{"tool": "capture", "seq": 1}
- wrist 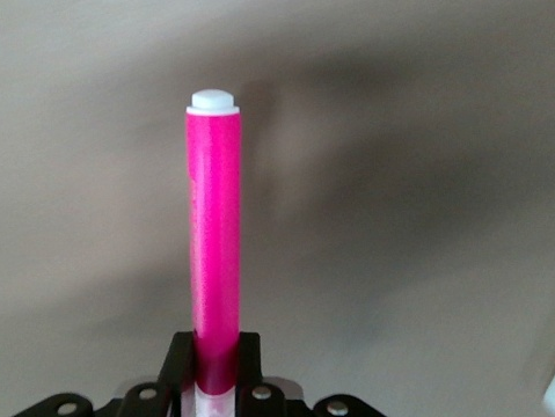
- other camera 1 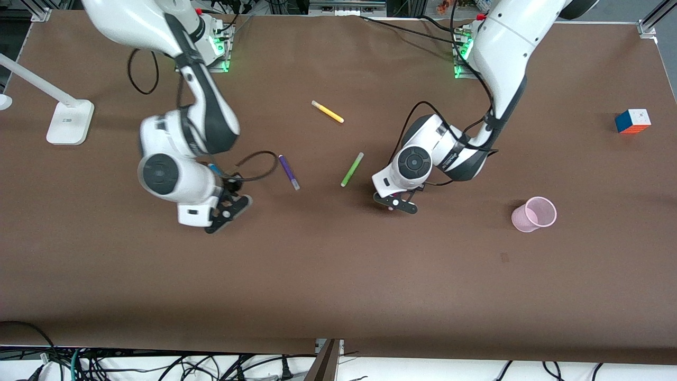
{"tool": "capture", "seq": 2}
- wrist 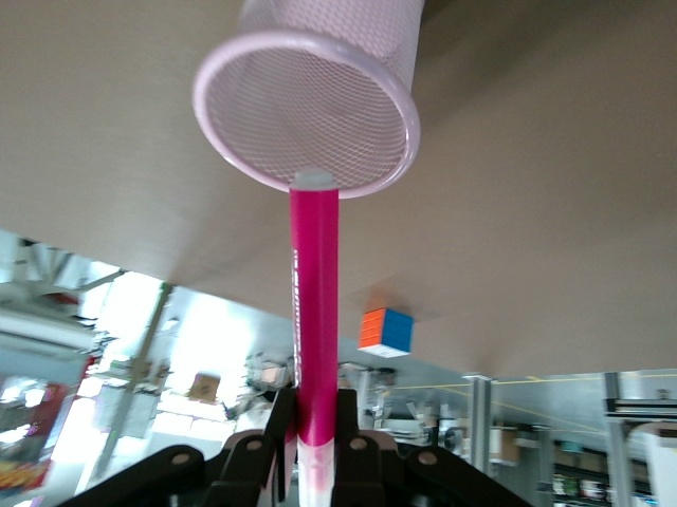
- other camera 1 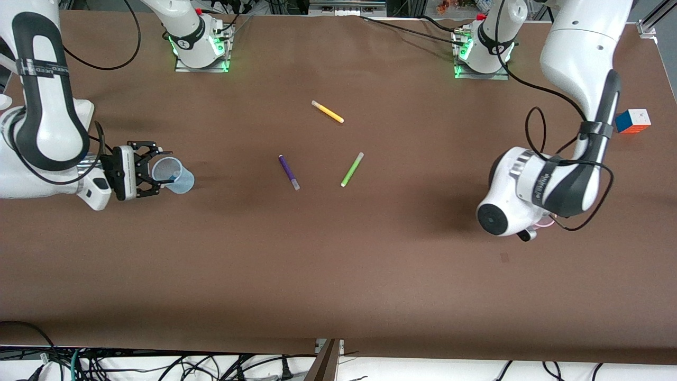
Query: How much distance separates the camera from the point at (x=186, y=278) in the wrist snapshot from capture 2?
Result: approx. 629 millimetres
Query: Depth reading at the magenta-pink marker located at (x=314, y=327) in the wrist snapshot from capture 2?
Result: approx. 129 millimetres
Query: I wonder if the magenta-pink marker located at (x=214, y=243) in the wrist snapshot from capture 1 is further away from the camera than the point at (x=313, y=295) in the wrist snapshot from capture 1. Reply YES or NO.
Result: NO
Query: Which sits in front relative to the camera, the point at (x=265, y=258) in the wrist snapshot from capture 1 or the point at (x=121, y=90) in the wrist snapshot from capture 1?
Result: the point at (x=121, y=90) in the wrist snapshot from capture 1
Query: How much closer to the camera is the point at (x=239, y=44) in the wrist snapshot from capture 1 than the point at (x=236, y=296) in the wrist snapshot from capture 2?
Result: 535 millimetres
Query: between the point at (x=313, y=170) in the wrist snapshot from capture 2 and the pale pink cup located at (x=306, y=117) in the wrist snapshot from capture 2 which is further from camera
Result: the pale pink cup located at (x=306, y=117) in the wrist snapshot from capture 2
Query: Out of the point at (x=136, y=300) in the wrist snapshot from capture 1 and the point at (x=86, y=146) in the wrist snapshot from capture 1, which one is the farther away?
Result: the point at (x=136, y=300) in the wrist snapshot from capture 1
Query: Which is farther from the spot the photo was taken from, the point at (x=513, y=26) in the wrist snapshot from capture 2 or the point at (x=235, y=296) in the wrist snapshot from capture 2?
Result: the point at (x=235, y=296) in the wrist snapshot from capture 2
